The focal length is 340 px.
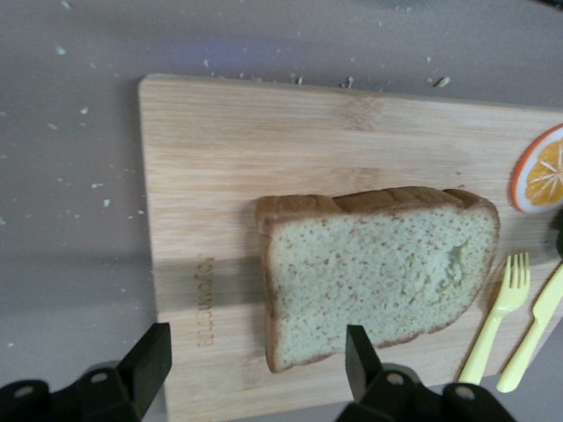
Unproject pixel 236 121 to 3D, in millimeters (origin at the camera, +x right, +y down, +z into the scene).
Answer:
(-21, -40, 151)

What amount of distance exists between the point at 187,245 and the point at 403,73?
141mm

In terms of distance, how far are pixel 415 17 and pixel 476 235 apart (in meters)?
0.121

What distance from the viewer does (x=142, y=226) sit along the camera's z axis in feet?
0.585

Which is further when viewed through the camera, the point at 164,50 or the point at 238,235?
the point at 238,235

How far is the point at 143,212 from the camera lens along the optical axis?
175mm

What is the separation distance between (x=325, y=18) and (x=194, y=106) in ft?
0.233

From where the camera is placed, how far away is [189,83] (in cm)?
14.1

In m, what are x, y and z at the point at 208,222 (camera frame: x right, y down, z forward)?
(-0.037, 0.005, 0.170)

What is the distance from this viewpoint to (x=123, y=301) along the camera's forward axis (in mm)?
198

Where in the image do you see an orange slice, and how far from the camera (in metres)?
[541, 170], 0.200 metres

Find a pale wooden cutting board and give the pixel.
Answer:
[221, 176]

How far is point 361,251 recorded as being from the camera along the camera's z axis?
7.09 inches

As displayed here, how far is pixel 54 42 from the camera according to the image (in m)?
0.133

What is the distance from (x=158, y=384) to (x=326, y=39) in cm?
16.7

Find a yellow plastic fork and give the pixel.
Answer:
[500, 317]

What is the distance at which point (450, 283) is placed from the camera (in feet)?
0.688

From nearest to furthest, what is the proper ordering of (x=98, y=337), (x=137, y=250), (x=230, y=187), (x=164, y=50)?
(x=164, y=50), (x=230, y=187), (x=137, y=250), (x=98, y=337)

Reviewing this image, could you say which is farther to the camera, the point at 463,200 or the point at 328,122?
the point at 463,200

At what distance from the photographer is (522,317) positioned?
0.276 m
